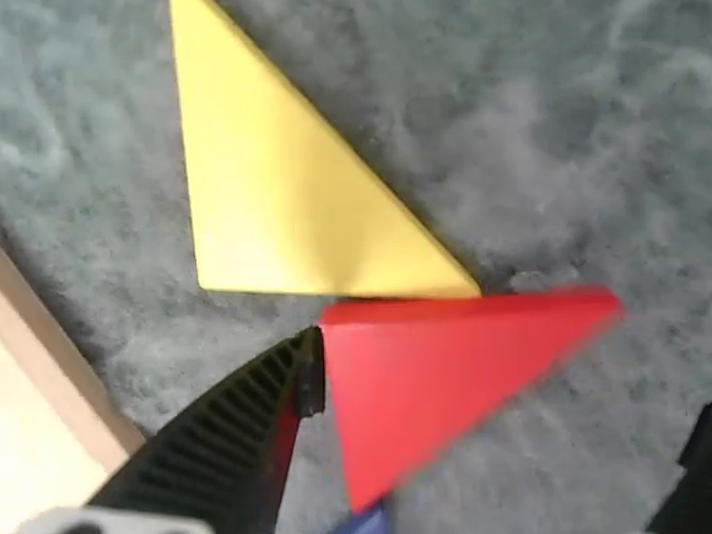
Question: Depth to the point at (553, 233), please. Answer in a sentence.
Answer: The point at (553, 233) sits 0.135 m from the camera.

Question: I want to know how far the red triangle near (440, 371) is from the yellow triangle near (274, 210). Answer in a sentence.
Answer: The estimated distance from the yellow triangle near (274, 210) to the red triangle near (440, 371) is 0.059 m.

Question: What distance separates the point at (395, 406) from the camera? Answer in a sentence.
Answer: The distance from the camera to the point at (395, 406) is 0.150 m.

